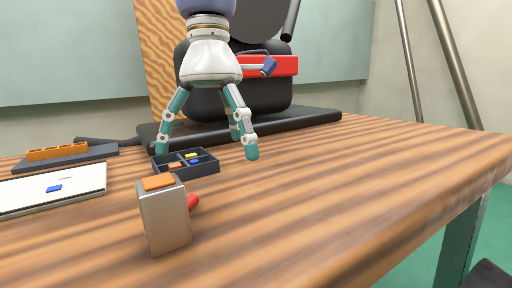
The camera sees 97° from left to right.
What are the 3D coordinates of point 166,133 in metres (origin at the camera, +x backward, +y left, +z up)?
(-0.336, 0.131, 0.015)

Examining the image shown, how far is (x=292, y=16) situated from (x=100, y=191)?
2.664ft

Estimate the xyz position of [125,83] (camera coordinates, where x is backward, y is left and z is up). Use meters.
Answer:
(-1.615, 0.919, 0.426)

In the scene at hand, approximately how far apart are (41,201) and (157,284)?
0.303m

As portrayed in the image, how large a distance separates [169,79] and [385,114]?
8.655 ft

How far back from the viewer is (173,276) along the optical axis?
23.9 centimetres

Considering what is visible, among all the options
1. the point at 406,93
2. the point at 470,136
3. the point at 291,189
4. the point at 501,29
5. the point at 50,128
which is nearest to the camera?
the point at 291,189

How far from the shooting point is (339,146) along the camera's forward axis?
0.630 meters

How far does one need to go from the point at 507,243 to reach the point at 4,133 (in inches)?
125.74

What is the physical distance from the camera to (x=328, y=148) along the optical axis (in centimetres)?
61.8

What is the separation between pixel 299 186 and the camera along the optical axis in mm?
418

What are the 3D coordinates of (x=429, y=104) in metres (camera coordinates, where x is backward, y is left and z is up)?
(-2.506, -1.896, 0.432)

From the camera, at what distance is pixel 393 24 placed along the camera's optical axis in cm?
266.1

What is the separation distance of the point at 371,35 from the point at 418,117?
1.273 meters

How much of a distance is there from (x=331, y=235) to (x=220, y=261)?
13.9cm

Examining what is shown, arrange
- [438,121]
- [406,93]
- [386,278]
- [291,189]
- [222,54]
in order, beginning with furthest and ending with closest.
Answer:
[406,93] → [438,121] → [386,278] → [291,189] → [222,54]

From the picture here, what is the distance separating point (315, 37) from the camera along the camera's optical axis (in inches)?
95.12

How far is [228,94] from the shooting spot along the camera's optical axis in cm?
30.6

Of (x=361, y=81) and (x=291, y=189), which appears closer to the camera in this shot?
(x=291, y=189)

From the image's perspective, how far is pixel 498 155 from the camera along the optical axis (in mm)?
521

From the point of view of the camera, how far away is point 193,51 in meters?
0.310

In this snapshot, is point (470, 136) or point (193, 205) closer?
point (193, 205)

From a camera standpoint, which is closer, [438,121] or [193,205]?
[193,205]
